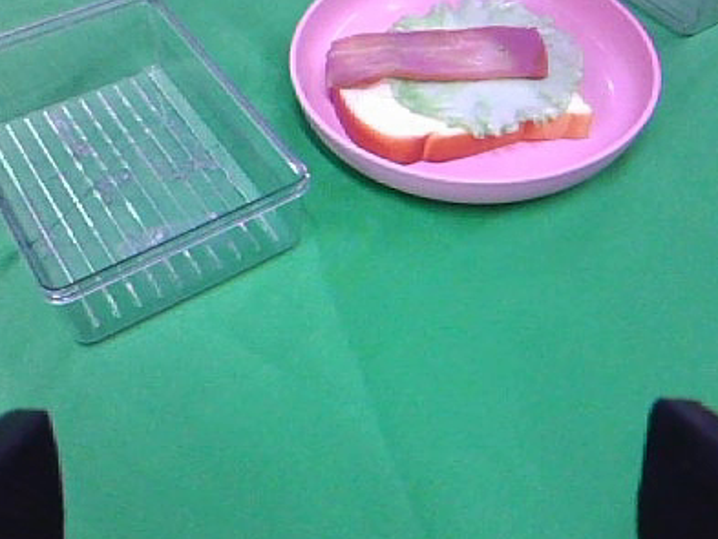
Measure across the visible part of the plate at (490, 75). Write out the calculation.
True size ~ 20.9 cm
Edge pixels: (291, 75), (660, 75)
Apparent size = 660 - 291 = 369 px
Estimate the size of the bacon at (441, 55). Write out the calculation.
True size ~ 12.5 cm
Edge pixels: (328, 61), (545, 50)
Apparent size = sqrt((545 - 328)**2 + (61 - 50)**2) = 217 px
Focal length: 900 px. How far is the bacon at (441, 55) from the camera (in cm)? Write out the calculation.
Distance from the camera = focal length * true size / apparent size = 900 * 12.5 / 217 = 51.8 cm
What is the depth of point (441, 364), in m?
0.420
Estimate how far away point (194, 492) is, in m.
0.380
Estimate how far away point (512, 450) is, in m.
0.392
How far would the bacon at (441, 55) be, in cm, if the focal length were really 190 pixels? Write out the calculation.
Distance from the camera = focal length * true size / apparent size = 190 * 12.5 / 217 = 10.9 cm
